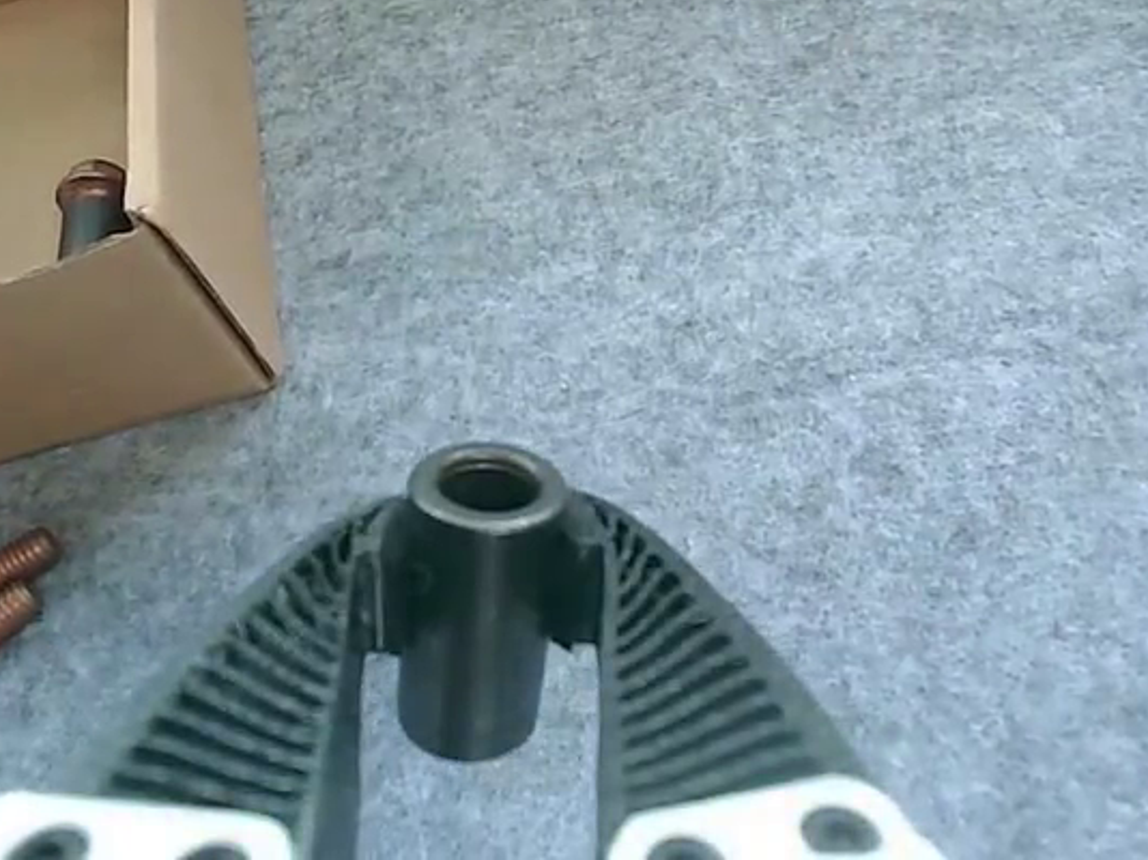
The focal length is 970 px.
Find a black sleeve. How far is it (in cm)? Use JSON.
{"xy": [474, 585], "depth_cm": 11.1}
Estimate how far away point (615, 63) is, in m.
0.276
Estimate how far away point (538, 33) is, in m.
0.286
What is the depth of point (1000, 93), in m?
0.256
